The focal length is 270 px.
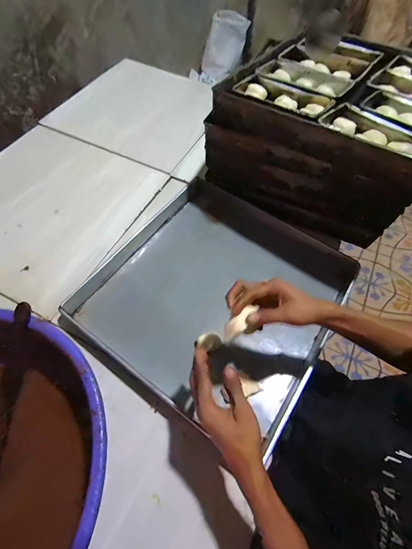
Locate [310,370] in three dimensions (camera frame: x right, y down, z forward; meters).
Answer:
(0.188, 0.172, 0.484)

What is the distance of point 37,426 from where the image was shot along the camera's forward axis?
457 mm

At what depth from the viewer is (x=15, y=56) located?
3.729 ft

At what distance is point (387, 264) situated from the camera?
5.819ft

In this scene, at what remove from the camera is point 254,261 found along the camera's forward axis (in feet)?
2.019

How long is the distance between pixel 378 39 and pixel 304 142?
190.2 cm

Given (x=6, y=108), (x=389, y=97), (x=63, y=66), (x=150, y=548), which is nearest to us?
(x=150, y=548)

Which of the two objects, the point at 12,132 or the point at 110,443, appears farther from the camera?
the point at 12,132

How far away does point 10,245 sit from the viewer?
0.687 metres

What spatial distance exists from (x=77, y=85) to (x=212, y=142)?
3.871 ft

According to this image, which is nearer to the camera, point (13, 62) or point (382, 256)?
point (13, 62)

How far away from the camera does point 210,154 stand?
0.646 m

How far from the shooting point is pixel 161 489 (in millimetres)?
474

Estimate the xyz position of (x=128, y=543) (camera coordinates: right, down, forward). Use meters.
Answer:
(-0.117, 0.404, 0.405)

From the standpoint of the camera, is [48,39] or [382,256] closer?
[48,39]

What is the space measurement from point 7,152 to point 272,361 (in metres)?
0.975

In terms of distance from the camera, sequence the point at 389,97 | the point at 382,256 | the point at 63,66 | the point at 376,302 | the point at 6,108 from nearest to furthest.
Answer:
the point at 389,97 < the point at 6,108 < the point at 63,66 < the point at 376,302 < the point at 382,256

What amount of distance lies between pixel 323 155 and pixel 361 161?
63mm

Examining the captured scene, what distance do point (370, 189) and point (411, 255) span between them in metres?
1.720

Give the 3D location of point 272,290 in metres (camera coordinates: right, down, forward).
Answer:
(0.094, 0.022, 0.381)

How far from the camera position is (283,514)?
294mm

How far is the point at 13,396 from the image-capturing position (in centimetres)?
45.5

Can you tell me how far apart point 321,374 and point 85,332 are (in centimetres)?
44.0
